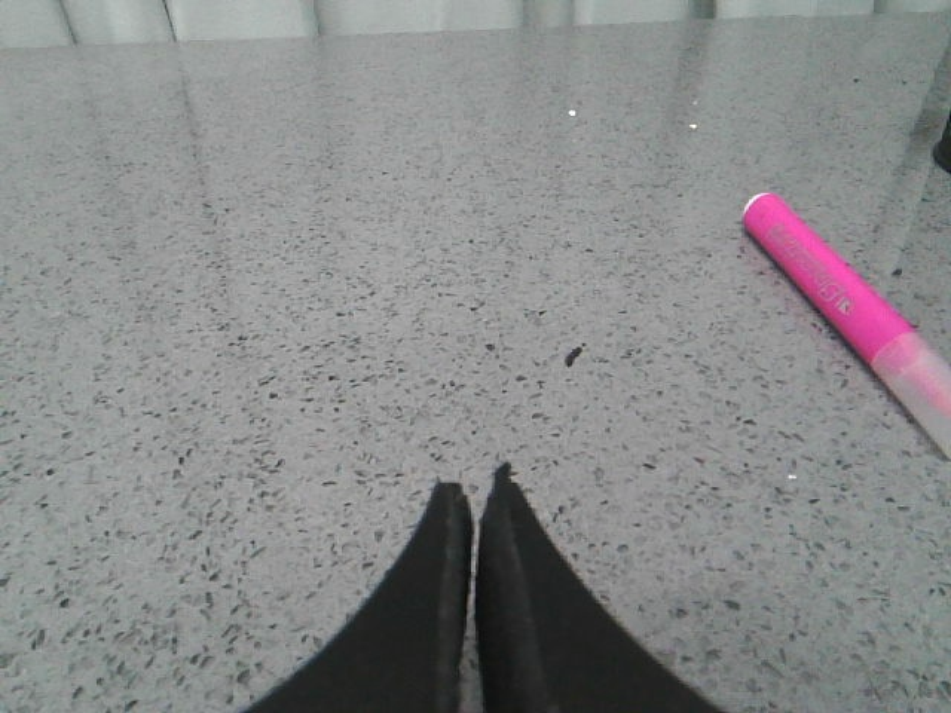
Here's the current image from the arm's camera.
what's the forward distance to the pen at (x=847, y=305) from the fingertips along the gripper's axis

114 mm

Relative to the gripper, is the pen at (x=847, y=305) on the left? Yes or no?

no

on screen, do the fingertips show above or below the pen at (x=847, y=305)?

below

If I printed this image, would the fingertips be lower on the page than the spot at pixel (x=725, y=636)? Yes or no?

no

